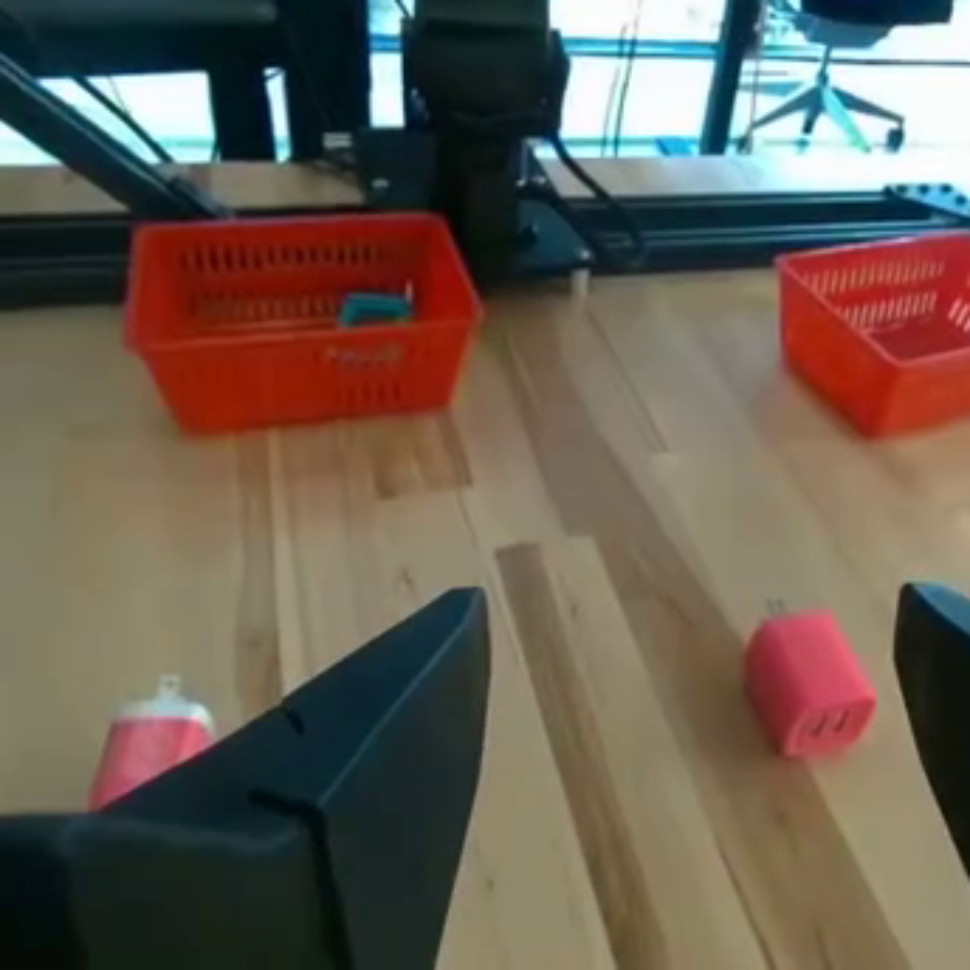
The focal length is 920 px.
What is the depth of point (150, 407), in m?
0.435
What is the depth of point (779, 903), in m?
0.292
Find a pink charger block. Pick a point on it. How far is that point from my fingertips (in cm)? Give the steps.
Where the fingertips would meet: at (713, 617), depth ≈ 10.9 cm
Pink charger block: at (810, 689), depth ≈ 31.7 cm
Forward = object depth - fingertip depth = 31.7 - 10.9 = 20.8 cm
Right of the fingertips ≈ 5.4 cm
Down from the fingertips ≈ 6.1 cm
Total distance = √(forward² + right² + down²) = √(20.8² + 5.4² + 6.1²) = 22.3 cm
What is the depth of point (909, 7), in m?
2.599
